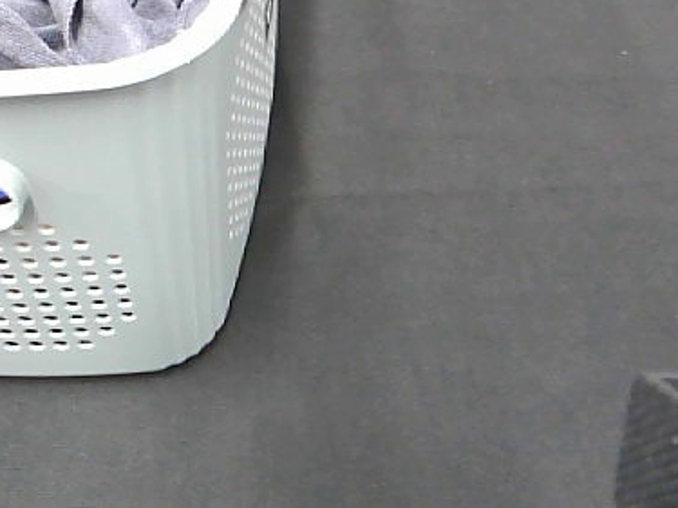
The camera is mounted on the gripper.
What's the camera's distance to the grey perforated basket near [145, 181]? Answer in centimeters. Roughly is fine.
29 centimeters.
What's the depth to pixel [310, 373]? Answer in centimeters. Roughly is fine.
41 centimeters.
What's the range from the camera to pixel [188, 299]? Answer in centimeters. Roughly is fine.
37 centimeters.
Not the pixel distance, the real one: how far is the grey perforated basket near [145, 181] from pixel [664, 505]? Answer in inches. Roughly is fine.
8 inches.
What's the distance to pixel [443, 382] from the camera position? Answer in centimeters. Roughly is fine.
41 centimeters.
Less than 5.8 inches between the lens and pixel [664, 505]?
Yes.
